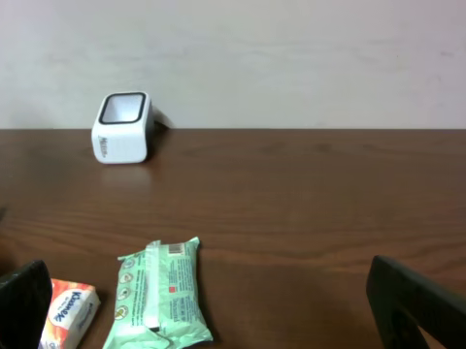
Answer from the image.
remaining gripper advance to the pale green packet at (159, 323)?
Options: 16.9 cm | 9.5 cm | 3.0 cm | 5.4 cm
9.5 cm
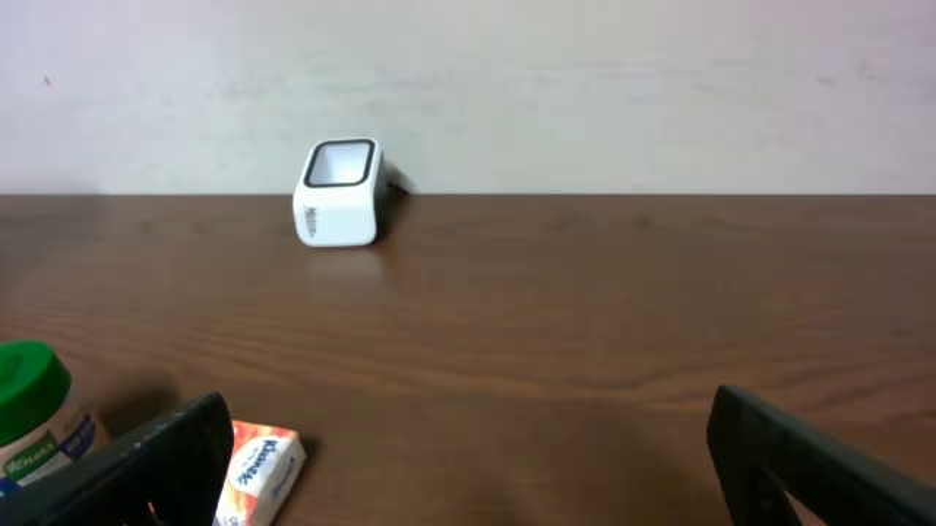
remaining gripper advance to the round jar at (53, 431)?
Options: 6.8 cm | 18.7 cm | 11.3 cm
11.3 cm
